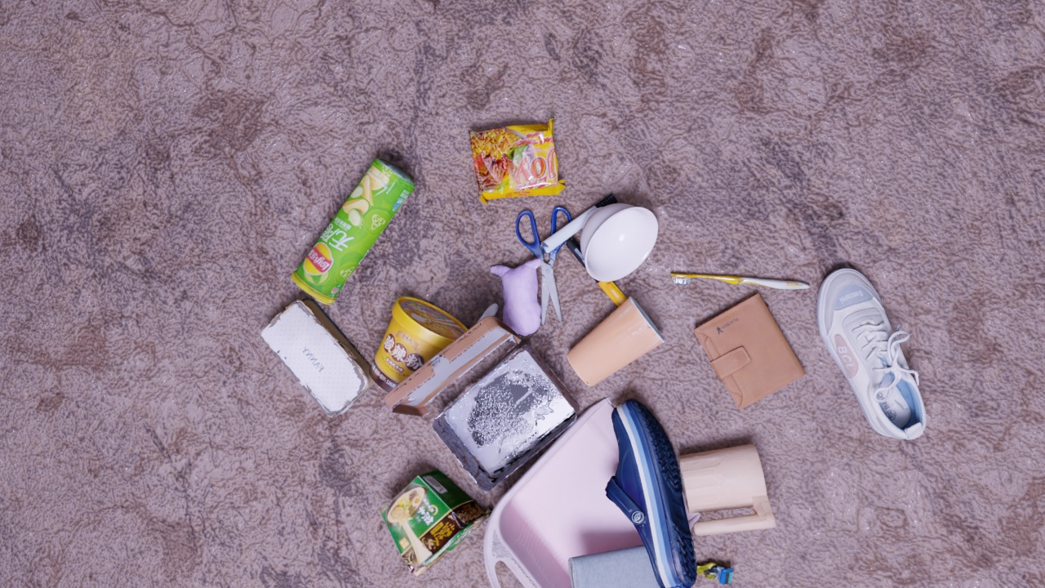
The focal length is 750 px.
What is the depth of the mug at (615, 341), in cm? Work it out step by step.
Opposite edges: (575, 373), (649, 317)
Real size parallel to the image plane ≈ 12.9 cm
Size in pixels = √((649 - 575)² + (373 - 317)²) = 93 px
Depth = focal length × real size / size in pixels = 750 × 12.9 / 93 = 104.0 cm
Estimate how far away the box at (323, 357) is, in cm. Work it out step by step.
Opposite edges: (281, 312), (357, 399)
Real size parallel to the image plane ≈ 17.0 cm
Size in pixels = √((357 - 281)² + (399 - 312)²) = 116 px
Depth = focal length × real size / size in pixels = 750 × 17.0 / 116 = 109.9 cm
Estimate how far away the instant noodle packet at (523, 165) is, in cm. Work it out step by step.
Opposite edges: (473, 169), (557, 155)
Real size parallel to the image plane ≈ 12.0 cm
Size in pixels = √((557 - 473)² + (169 - 155)²) = 85 px
Depth = focal length × real size / size in pixels = 750 × 12.0 / 85 = 105.9 cm
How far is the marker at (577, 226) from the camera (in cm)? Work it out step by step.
Opposite edges: (542, 251), (615, 199)
Real size parallel to the image plane ≈ 12.7 cm
Size in pixels = √((615 - 542)² + (251 - 199)²) = 90 px
Depth = focal length × real size / size in pixels = 750 × 12.7 / 90 = 105.8 cm
